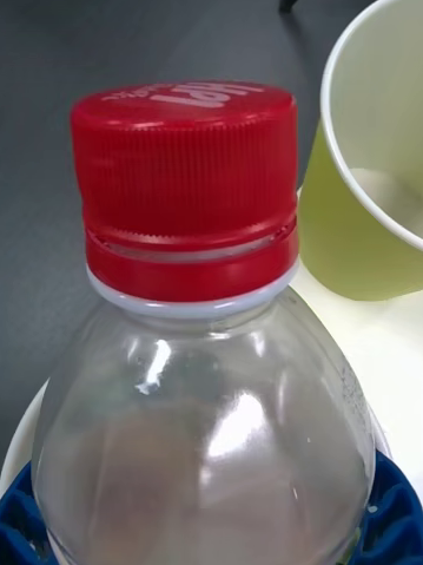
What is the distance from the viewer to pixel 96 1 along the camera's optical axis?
1463 mm

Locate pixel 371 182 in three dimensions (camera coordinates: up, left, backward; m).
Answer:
(0.113, -0.181, -0.523)

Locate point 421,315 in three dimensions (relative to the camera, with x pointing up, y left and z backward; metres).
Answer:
(-0.036, -0.229, -0.503)

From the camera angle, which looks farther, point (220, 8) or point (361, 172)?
point (220, 8)

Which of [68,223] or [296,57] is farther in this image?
[296,57]

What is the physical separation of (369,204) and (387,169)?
263 mm

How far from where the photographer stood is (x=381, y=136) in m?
0.460

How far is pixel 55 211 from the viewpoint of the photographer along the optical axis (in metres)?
1.280

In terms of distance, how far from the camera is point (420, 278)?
0.343 metres

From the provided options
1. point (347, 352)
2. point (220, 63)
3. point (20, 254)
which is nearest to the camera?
point (347, 352)

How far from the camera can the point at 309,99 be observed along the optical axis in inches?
54.55

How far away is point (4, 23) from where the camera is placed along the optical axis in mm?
1439

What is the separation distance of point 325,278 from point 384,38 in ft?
0.742

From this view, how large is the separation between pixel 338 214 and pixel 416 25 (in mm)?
156

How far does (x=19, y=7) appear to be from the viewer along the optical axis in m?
1.453

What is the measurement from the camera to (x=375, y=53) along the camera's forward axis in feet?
1.151

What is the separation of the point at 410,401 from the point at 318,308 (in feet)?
0.440
